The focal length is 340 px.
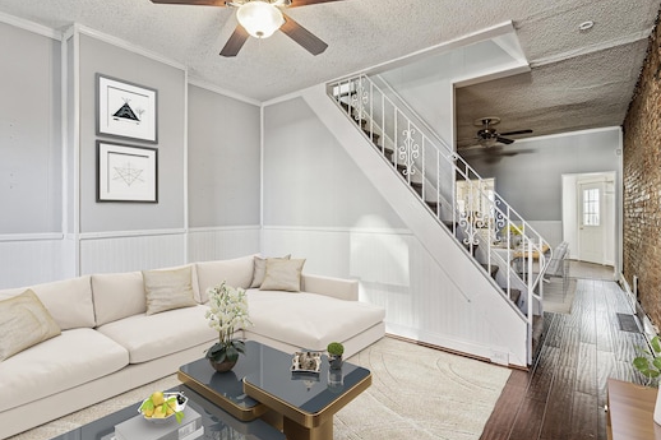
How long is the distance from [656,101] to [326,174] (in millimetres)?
3568

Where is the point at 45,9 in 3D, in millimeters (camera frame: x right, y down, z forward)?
(-2568, -1892, 2891)

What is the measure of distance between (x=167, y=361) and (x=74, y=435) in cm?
115

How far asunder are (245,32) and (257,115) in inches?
116

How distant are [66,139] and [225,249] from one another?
7.93ft

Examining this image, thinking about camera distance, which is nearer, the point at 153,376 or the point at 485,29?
the point at 153,376

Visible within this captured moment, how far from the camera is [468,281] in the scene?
3.56 meters

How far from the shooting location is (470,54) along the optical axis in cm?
435

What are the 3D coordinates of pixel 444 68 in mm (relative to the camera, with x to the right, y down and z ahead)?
(1432, -1940, 4496)

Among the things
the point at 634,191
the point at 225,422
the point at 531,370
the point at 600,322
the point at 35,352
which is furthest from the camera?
the point at 634,191

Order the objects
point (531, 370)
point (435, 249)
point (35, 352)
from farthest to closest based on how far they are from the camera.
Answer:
point (435, 249) → point (531, 370) → point (35, 352)

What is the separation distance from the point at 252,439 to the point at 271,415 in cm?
39

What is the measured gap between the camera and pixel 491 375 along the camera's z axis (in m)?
3.09

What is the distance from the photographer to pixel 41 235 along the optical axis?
10.4 ft

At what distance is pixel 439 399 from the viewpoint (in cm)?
265

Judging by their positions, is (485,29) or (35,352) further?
(485,29)

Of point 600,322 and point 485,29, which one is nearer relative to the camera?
point 485,29

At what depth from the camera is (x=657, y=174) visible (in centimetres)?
370

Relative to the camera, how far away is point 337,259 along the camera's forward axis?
4.70 m

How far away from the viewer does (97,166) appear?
11.1ft

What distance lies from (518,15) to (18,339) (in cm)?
469

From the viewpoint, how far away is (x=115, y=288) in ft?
9.62

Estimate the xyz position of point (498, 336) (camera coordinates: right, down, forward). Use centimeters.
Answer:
(157, 110, 341)
